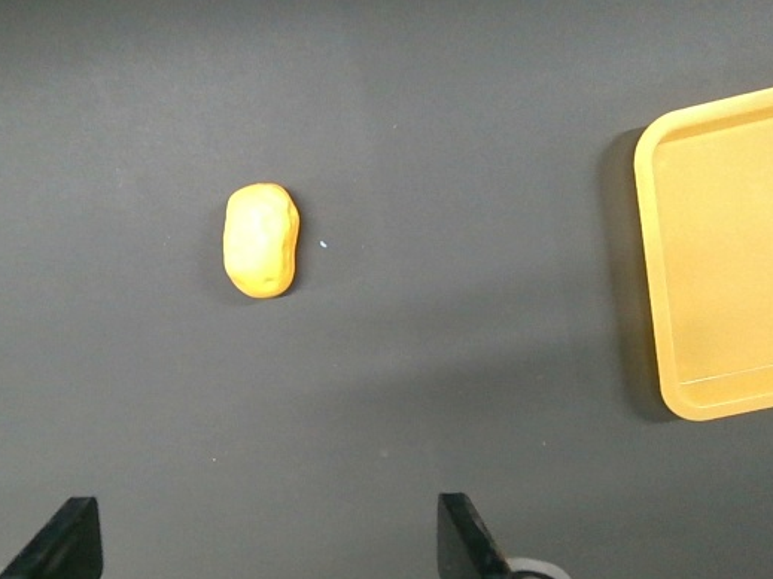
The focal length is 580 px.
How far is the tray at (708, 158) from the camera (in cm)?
48.8
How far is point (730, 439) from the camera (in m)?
0.53
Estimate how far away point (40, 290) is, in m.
0.52
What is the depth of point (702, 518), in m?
0.55
